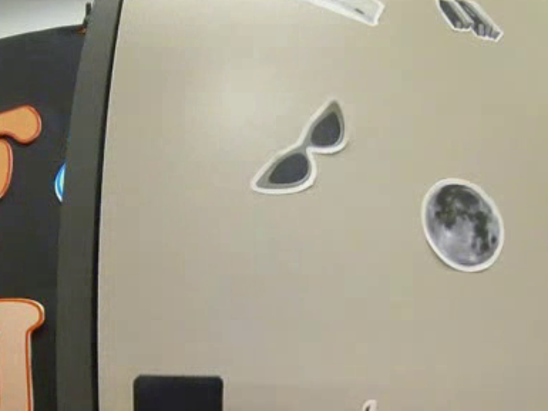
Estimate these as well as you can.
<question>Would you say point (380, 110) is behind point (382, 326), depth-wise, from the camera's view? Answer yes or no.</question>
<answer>yes</answer>
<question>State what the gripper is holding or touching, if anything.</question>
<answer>nothing visible</answer>
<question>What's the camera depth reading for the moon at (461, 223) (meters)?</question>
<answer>0.177</answer>
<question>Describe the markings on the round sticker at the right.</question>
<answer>dark grey patches on lighter grey</answer>
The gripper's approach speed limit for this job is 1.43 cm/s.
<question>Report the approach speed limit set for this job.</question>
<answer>1.43 cm/s</answer>
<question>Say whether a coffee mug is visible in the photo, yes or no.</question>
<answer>no</answer>
